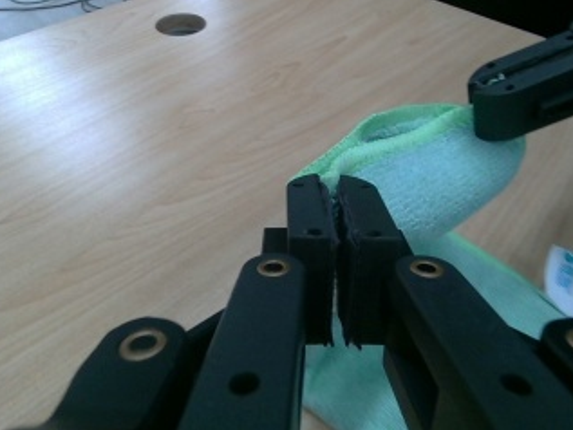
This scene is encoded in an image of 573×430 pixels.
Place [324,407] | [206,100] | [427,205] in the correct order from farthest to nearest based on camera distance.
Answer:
[206,100] > [324,407] > [427,205]

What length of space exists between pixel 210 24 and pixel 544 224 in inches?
13.58

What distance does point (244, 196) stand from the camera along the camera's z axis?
24.7cm

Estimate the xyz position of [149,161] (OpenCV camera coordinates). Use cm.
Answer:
(-9.1, -3.6, 26.5)

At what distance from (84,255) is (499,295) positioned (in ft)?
0.728

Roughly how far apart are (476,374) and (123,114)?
0.303m

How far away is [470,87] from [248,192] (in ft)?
0.476

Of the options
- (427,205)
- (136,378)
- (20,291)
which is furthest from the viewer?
(20,291)

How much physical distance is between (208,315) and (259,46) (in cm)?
27.0

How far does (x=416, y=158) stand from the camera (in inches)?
4.78

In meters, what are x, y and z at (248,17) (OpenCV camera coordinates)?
(-0.039, -0.204, 0.405)

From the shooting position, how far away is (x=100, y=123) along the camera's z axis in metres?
0.290

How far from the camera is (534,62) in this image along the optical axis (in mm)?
137

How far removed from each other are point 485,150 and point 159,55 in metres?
0.306

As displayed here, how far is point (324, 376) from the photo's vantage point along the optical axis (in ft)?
0.560

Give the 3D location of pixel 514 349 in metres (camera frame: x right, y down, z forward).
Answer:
(0.031, 0.018, 0.052)

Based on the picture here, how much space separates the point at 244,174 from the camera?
258 millimetres

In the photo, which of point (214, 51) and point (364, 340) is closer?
point (364, 340)

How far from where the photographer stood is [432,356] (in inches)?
2.21

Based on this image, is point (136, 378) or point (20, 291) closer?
point (136, 378)

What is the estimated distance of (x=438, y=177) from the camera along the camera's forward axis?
12.3 centimetres

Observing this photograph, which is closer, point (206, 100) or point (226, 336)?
point (226, 336)

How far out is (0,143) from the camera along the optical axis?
0.896 ft
